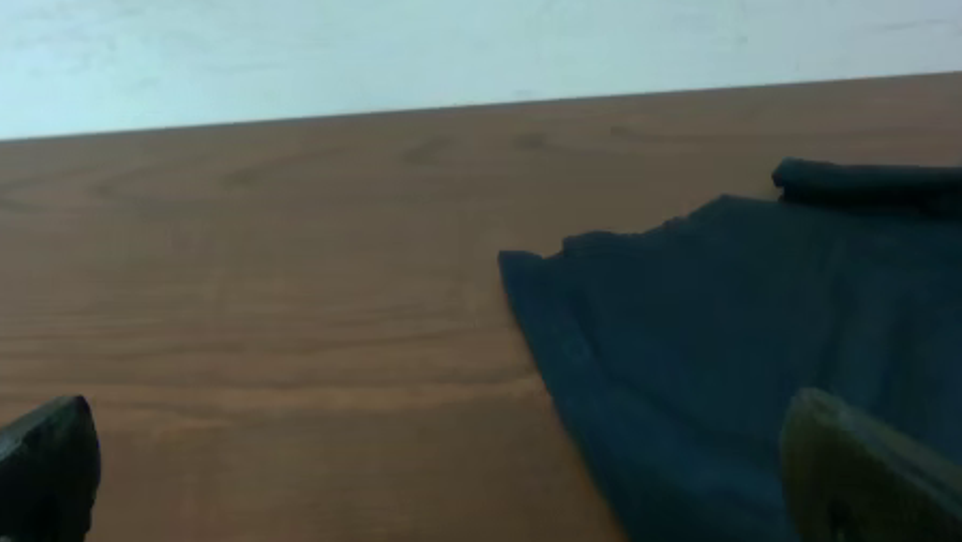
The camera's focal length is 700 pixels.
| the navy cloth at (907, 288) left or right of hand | Right. |
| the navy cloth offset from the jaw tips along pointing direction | 20.9cm. |
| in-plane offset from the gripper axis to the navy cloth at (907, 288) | Right: 22.3cm, then down: 10.4cm. |
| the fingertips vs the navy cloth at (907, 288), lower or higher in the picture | Lower. |
